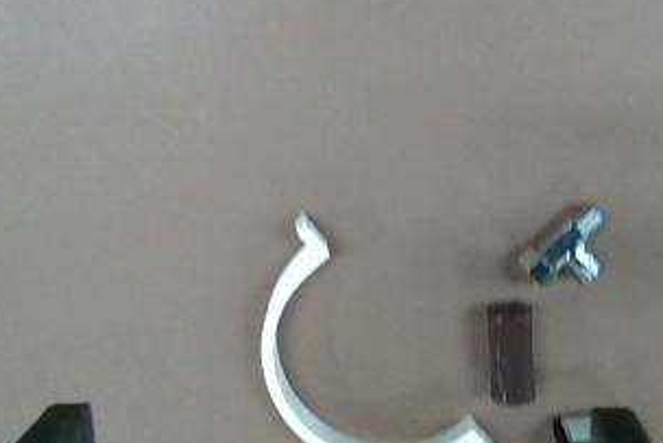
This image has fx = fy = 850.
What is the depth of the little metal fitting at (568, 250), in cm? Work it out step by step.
True size ≈ 4.0 cm
Opposite edges: (554, 230), (590, 280)
Size in the image = √((590 - 554)² + (280 - 230)²) = 62 px
Distance = focal length · true size / size in the image = 850 · 4.0 / 62 = 54.8 cm
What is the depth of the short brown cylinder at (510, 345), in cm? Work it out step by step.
True size ≈ 6.6 cm
Opposite edges: (508, 301), (513, 404)
Size in the image = √((513 - 508)² + (404 - 301)²) = 103 px
Distance = focal length · true size / size in the image = 850 · 6.6 / 103 = 54.5 cm
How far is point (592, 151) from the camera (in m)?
0.548
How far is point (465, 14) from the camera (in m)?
0.534
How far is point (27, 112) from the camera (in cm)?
53.0
